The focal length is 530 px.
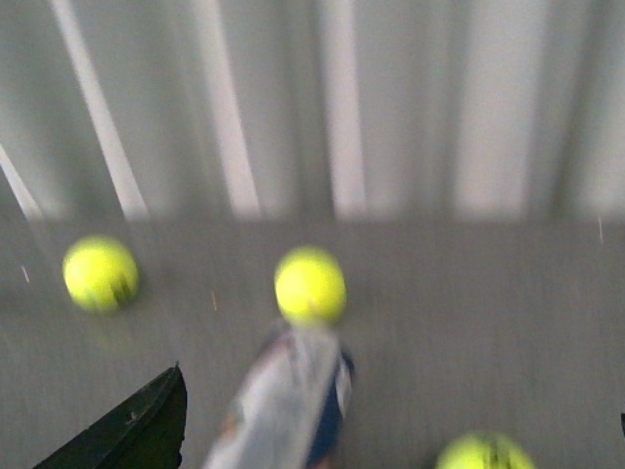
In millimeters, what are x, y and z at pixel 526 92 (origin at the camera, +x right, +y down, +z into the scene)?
(242, -161, 586)

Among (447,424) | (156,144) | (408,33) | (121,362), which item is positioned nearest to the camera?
(447,424)

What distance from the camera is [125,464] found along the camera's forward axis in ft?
0.256

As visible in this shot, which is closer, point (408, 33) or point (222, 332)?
point (222, 332)

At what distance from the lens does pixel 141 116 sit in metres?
0.675

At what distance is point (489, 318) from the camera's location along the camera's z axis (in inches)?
20.49

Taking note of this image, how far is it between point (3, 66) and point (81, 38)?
12.7 cm

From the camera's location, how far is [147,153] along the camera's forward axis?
70.1cm

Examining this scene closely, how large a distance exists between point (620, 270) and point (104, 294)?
56.6 cm

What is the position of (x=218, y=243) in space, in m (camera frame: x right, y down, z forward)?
(-0.120, 0.012, 0.689)

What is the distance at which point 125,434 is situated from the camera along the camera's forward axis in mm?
80

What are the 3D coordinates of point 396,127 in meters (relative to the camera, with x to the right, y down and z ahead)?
(0.103, -0.131, 0.647)

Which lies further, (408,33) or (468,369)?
(408,33)

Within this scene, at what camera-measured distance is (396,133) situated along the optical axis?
25.71 inches

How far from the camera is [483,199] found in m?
0.678

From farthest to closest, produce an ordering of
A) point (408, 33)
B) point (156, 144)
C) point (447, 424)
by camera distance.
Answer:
point (156, 144) → point (408, 33) → point (447, 424)

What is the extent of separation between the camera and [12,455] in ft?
1.398

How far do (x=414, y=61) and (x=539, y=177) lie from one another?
8.92 inches

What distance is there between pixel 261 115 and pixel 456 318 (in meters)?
0.336

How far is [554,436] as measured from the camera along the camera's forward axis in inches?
15.32

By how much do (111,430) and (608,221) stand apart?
2.373 ft

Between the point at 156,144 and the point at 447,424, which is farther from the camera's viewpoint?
the point at 156,144

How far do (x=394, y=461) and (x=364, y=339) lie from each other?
14.3 cm
